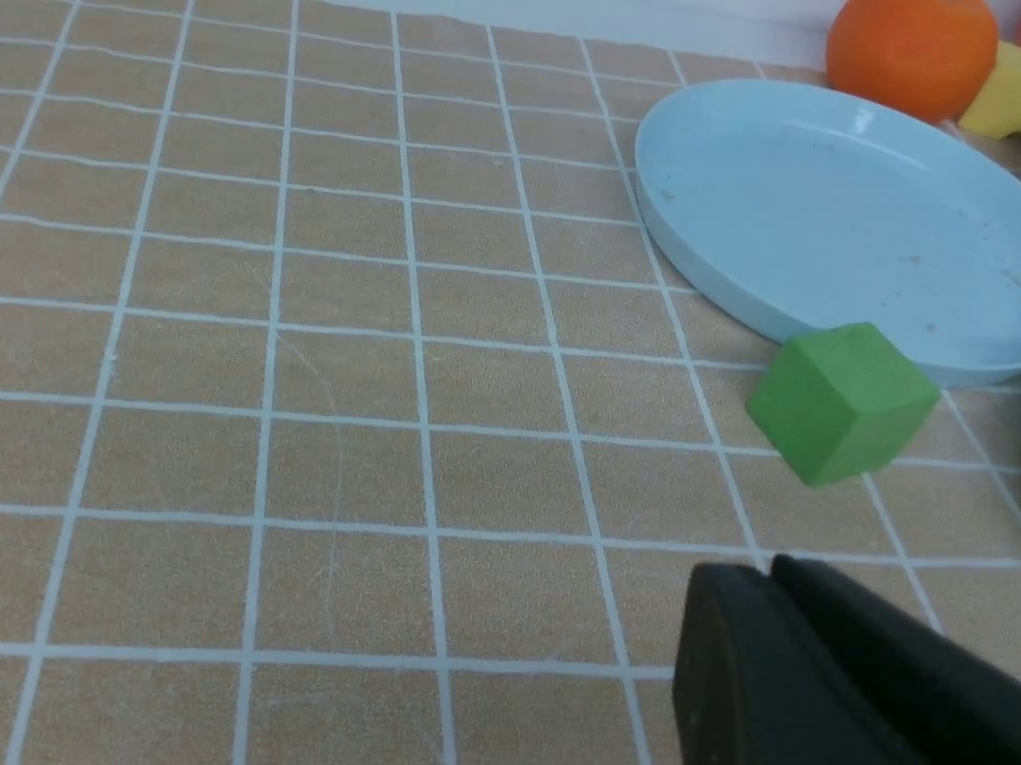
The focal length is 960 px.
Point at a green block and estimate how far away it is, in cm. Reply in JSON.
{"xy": [841, 402], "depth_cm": 28.4}
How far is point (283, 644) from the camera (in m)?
0.235
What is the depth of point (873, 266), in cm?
38.8
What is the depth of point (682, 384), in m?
0.325
